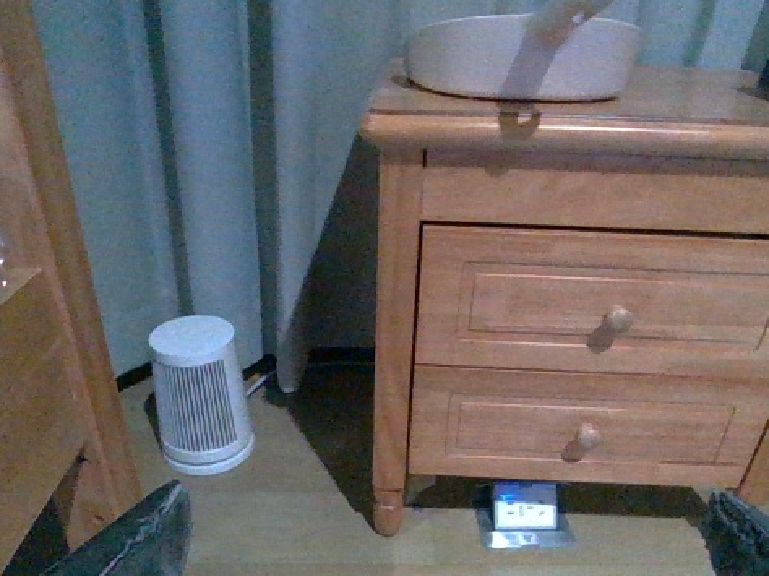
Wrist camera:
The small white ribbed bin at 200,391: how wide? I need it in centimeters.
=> ~11.6 centimeters
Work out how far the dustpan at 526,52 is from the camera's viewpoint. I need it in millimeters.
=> ~536 millimeters
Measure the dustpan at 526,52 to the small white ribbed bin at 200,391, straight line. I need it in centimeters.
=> ~54.7 centimeters
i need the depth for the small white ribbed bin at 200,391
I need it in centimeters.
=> ~83.2 centimeters
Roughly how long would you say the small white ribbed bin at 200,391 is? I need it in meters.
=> ~0.220 meters
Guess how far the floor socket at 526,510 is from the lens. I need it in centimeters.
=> ~78.8 centimeters
